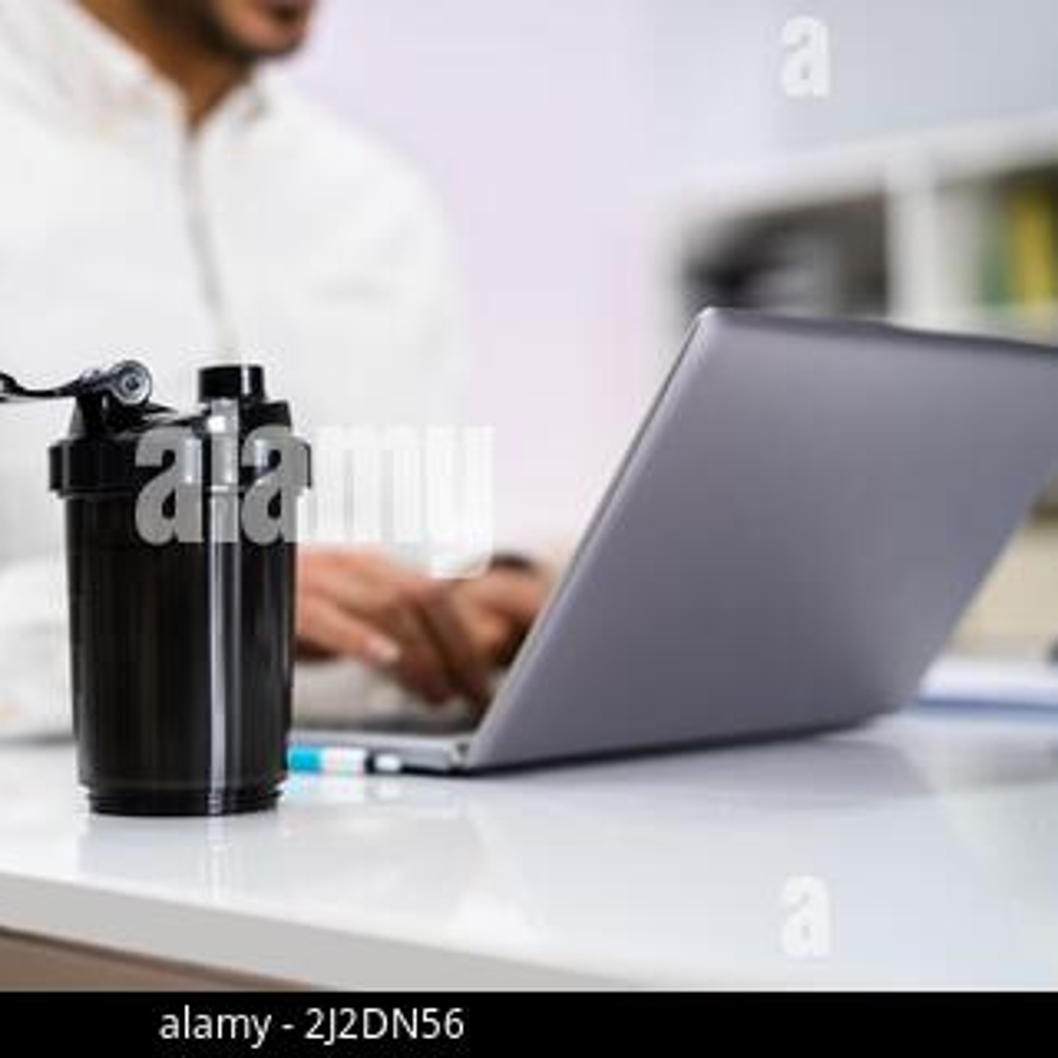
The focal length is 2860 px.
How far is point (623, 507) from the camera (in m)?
1.097
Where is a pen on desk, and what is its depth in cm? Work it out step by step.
Location: (342, 762)
Edge pixels: (289, 758), (401, 765)
Apparent size = sqrt((401 - 289)**2 + (765 - 758)**2) = 112 px
Actual size ~ 4.9 cm
Depth = focal length * actual size / apparent size = 2860 * 4.9 / 112 = 125.1 cm
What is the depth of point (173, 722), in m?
1.053
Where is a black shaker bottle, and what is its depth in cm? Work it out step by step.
Location: (173, 583)
Edge pixels: (140, 365), (200, 814)
Apparent size = sqrt((200 - 140)**2 + (814 - 365)**2) = 453 px
Actual size ~ 16.8 cm
Depth = focal length * actual size / apparent size = 2860 * 16.8 / 453 = 106.1 cm
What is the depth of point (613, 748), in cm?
125.6
